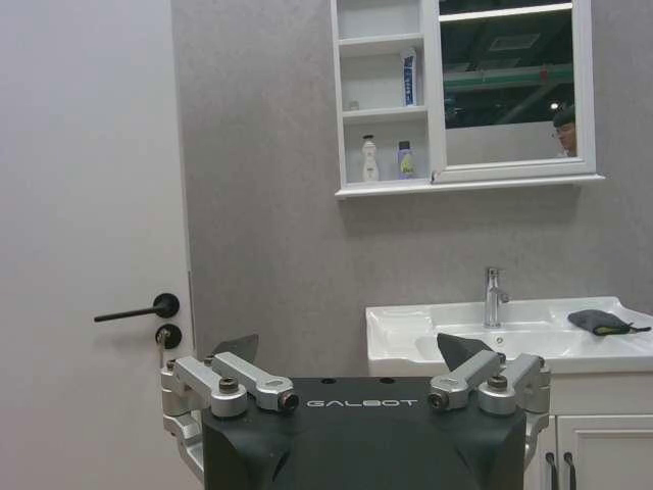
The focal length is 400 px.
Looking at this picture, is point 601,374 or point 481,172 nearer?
point 601,374

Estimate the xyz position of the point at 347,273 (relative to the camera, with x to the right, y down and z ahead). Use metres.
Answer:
(0.067, 0.072, 1.312)

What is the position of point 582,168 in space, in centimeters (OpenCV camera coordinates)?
(72.8, -23.4, 113.4)

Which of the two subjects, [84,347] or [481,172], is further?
[481,172]

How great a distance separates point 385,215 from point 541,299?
22.20 inches

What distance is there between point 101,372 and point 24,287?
8.77 inches

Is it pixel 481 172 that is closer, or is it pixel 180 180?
pixel 180 180

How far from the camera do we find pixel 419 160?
1.275 meters

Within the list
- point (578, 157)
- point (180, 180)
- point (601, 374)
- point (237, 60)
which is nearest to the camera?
point (180, 180)

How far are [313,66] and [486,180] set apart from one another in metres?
0.645

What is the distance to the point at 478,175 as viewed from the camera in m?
1.159

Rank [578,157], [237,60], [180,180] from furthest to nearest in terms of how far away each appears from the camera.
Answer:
[237,60]
[578,157]
[180,180]

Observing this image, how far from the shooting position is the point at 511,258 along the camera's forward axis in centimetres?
127.2

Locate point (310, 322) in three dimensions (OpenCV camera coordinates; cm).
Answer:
(-5.4, 23.5, 133.1)

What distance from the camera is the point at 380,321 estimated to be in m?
1.277

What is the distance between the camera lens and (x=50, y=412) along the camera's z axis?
79.5 cm

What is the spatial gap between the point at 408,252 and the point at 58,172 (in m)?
0.953

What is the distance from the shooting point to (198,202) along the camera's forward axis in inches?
52.20

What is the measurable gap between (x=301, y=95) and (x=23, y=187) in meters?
0.814

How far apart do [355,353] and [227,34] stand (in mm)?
1122

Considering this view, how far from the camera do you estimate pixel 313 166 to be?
1.299 m

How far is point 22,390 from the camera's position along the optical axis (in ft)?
2.600

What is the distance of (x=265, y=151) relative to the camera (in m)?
1.305
